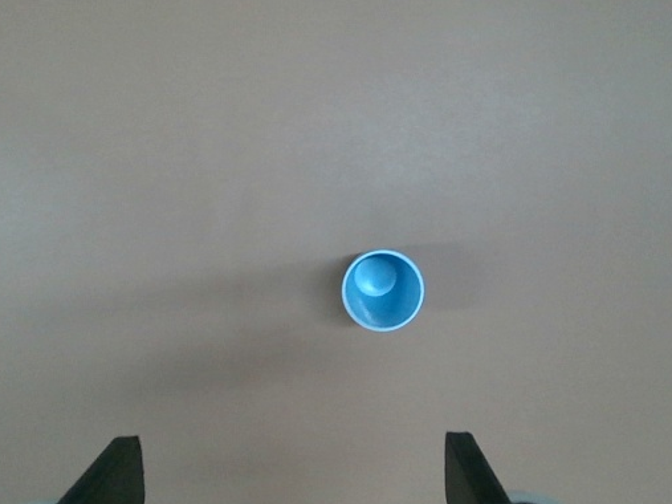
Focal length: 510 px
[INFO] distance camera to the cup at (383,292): 59.5 centimeters
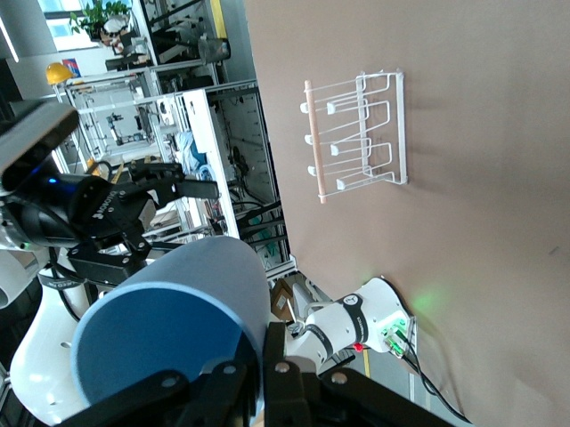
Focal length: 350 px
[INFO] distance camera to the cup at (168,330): 18.2 centimeters
